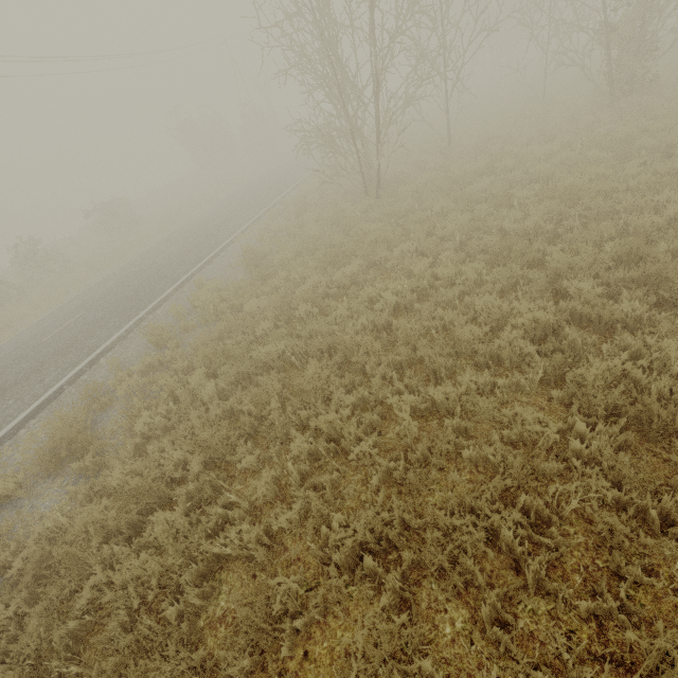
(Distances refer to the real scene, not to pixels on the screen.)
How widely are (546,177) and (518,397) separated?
26.6ft

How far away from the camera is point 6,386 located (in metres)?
9.38

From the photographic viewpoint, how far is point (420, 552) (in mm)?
3311

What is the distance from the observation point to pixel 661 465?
347cm

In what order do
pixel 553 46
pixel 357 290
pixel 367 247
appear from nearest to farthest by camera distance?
pixel 357 290, pixel 367 247, pixel 553 46

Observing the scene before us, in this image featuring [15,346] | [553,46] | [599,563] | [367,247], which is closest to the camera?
[599,563]

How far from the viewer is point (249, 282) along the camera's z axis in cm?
1004

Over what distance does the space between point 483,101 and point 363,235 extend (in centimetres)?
1981

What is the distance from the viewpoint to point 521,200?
842cm

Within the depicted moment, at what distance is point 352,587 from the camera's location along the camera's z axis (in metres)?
3.48

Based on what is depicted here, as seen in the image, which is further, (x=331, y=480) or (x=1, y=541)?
(x=1, y=541)

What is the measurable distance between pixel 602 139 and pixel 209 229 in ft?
53.8

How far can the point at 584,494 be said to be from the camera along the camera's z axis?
11.0 ft

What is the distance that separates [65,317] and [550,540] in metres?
16.1

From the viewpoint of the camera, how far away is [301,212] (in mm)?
13914

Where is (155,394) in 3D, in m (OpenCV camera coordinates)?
(-3.70, 1.12, 6.83)

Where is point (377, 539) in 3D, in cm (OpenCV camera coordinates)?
(42, 217, 366)

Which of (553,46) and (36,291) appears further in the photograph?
(553,46)

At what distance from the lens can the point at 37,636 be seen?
374cm

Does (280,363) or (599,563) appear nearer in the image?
(599,563)

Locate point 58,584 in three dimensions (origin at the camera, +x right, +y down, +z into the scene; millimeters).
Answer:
(-3364, 2945, 4070)

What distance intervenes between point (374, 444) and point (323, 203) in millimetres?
12075
